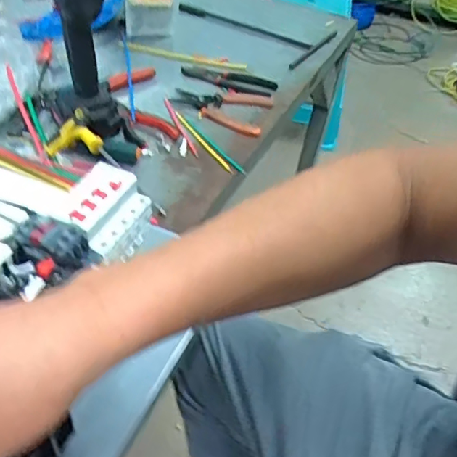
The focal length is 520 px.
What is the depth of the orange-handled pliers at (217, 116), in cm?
77.5
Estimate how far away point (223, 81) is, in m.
0.827
